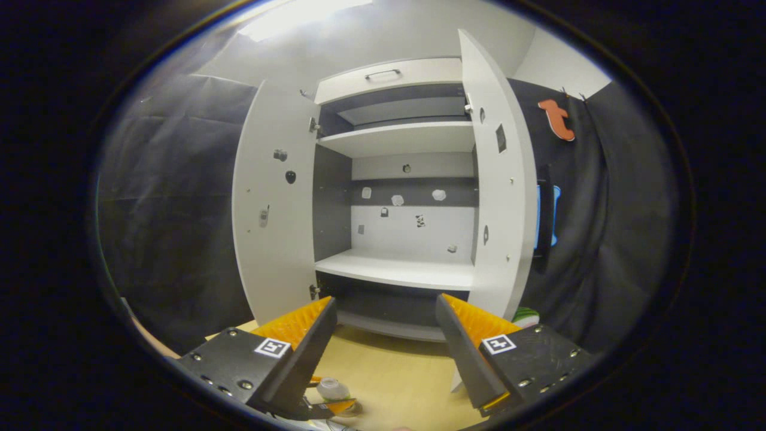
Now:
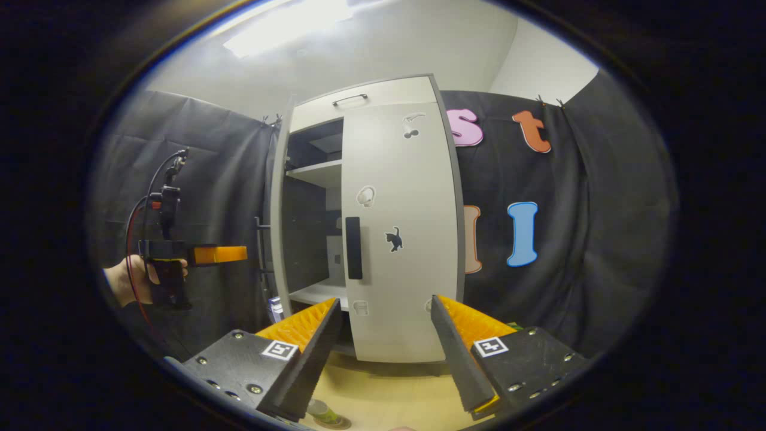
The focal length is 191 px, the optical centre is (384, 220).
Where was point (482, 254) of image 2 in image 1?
hidden
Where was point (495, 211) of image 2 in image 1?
hidden
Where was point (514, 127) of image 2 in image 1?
[540, 114]
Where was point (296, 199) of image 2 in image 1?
[324, 167]
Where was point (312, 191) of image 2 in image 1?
[339, 160]
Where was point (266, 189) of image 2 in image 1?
hidden
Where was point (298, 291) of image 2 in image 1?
[322, 260]
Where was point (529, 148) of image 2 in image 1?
[554, 135]
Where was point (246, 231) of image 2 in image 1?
hidden
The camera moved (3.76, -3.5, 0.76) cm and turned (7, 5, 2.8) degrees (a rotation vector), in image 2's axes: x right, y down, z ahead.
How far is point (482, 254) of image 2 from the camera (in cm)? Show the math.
Same point in image 1: hidden, so can't triangulate
Depth ≈ 71.5 cm
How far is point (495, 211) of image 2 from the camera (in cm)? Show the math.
Same point in image 1: hidden, so can't triangulate
Depth ≈ 69.5 cm
